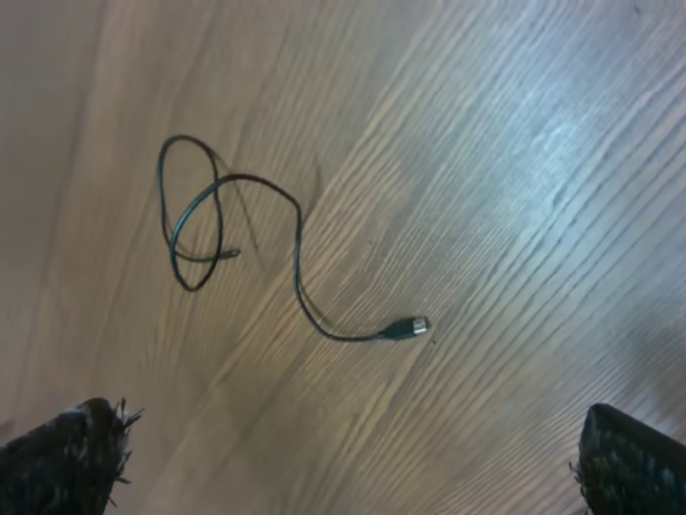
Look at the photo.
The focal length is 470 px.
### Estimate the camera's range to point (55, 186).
69.3 centimetres

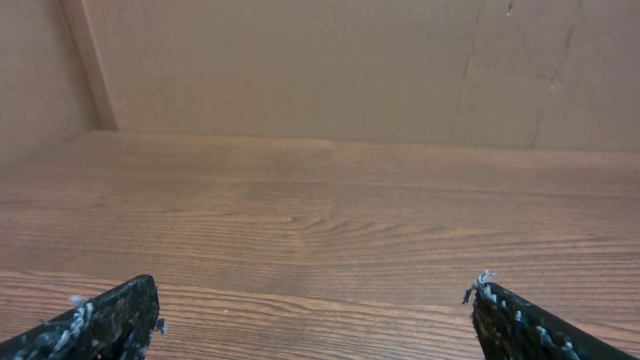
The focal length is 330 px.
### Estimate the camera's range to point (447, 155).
55.6 centimetres

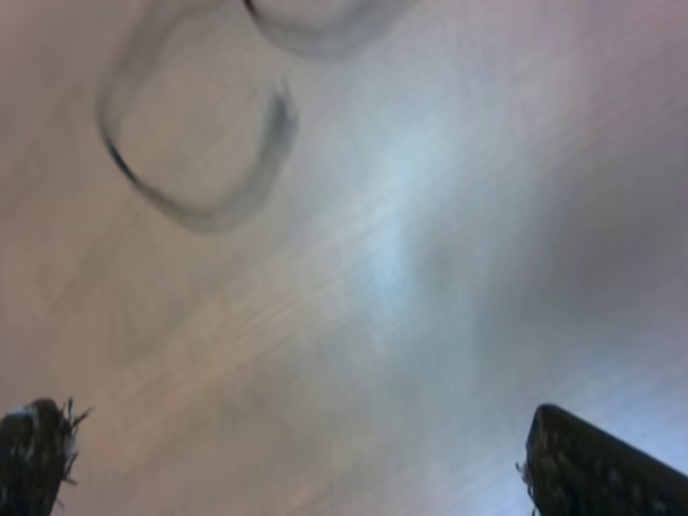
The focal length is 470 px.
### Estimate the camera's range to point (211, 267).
35.7 centimetres

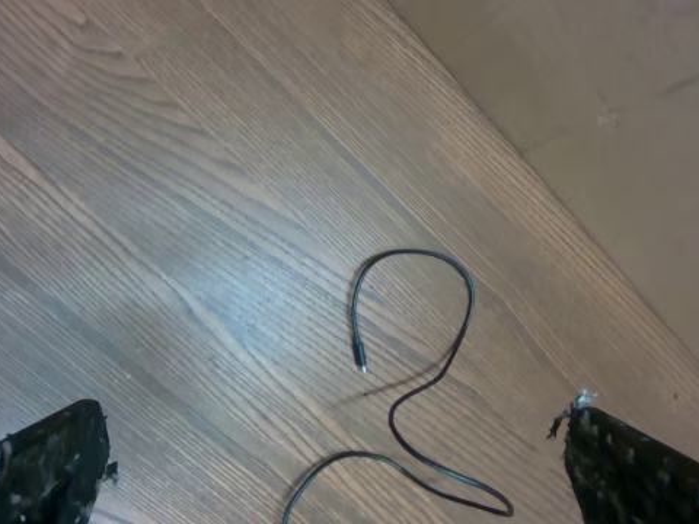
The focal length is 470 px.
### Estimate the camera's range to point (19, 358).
36.9 centimetres

